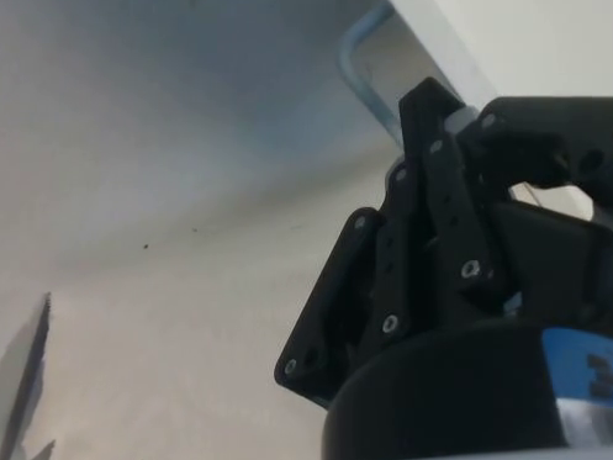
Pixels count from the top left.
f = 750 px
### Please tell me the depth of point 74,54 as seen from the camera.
about 45.2 cm

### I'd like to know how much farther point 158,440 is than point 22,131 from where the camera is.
about 11.7 cm

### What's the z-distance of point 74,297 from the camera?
about 51.1 cm

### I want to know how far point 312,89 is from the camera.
about 51.0 cm

